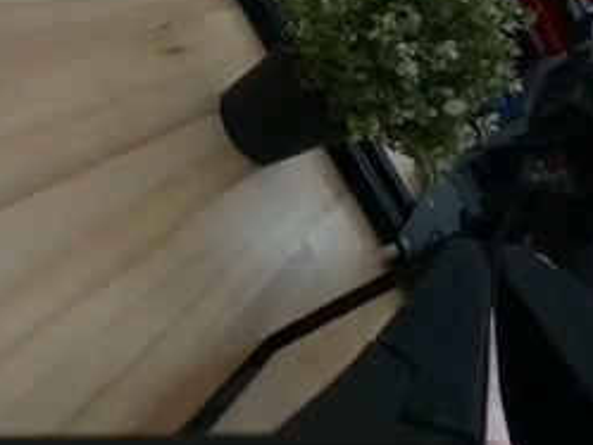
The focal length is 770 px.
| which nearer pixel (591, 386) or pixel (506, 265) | pixel (591, 386) |
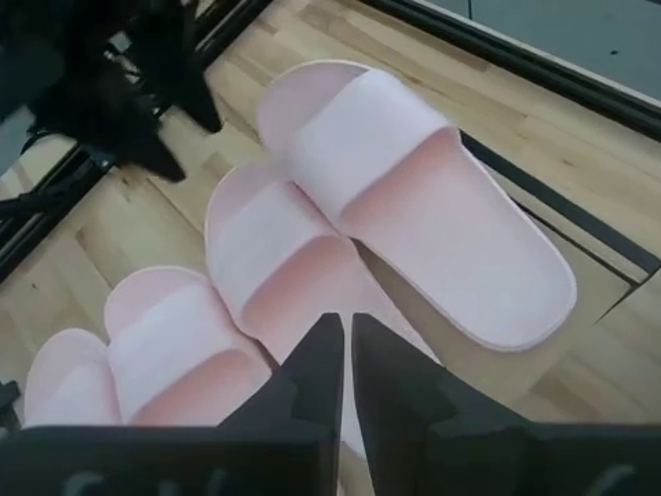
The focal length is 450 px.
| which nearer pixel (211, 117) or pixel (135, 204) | pixel (211, 117) |
